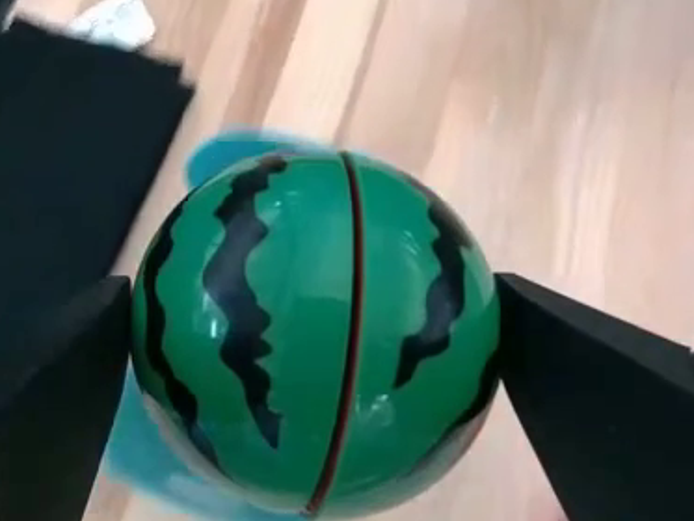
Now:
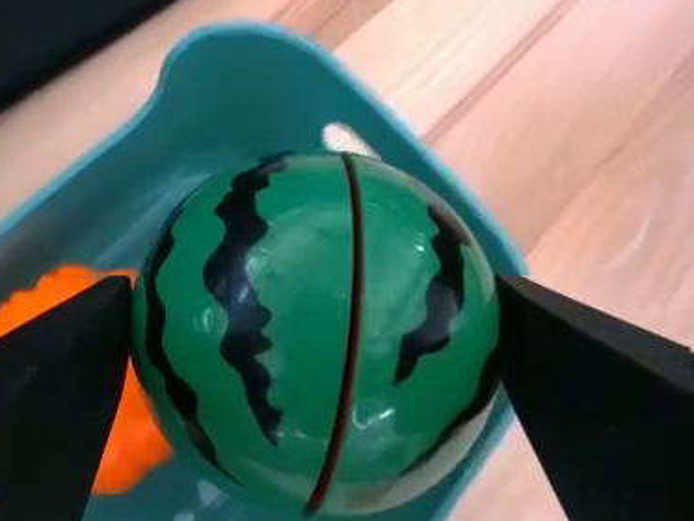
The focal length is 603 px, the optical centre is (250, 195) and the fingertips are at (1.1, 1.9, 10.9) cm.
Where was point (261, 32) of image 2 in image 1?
[218, 144]
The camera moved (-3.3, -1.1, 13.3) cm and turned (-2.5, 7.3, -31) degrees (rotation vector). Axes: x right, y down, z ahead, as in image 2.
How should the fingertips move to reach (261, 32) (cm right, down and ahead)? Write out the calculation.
Match in image 1: (218, 144)
Lens distortion: small
With the camera's turn undone = (218, 144) rotated by (2.5, -7.3, 31) degrees = (182, 88)
Shift in x = 182 − 261 = -79 px
Pixels from centre = 182 − 250 = -68 px
Depth = (focal length × move right − pixels from centre × move ahead) ÷ shift = (603 × (-3.3) − (-68) × 13.3) ÷ (-79) = (-1989.9 − (-904.4)) ÷ (-79) = -1085.5 ÷ (-79) = 13.7 cm
Right of the camera = (x − centre x) × depth ÷ focal length = (261 − 250) × 13.7 ÷ 603 = 0.2 cm
Down from the camera = (y − centre y) × depth ÷ focal length = (32 − 195) × 13.7 ÷ 603 = -3.7 cm
From the fingertips = (right, down, depth) − fingertips = (0.2, -3.7, 13.7) − (1.1, 1.9, 10.9) = (-0.9, -5.6, 2.8) cm
Between the fingers? no
